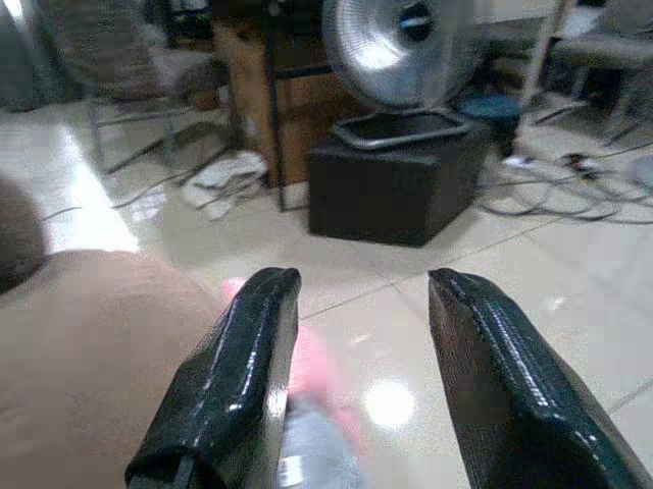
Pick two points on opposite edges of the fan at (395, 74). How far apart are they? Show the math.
Actual span: about 35.2 cm
Endpoints: (339, 74), (471, 74)
Span in the image = 471 - 339 = 132 px
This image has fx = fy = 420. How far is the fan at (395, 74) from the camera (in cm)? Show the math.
Depth = focal length * actual span / span in the image = 420 * 35.2 / 132 = 112.0 cm
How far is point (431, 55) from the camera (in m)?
1.058
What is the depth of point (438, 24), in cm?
101.9
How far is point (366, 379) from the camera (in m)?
0.895
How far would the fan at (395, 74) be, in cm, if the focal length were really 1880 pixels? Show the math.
Depth = focal length * actual span / span in the image = 1880 * 35.2 / 132 = 501.3 cm
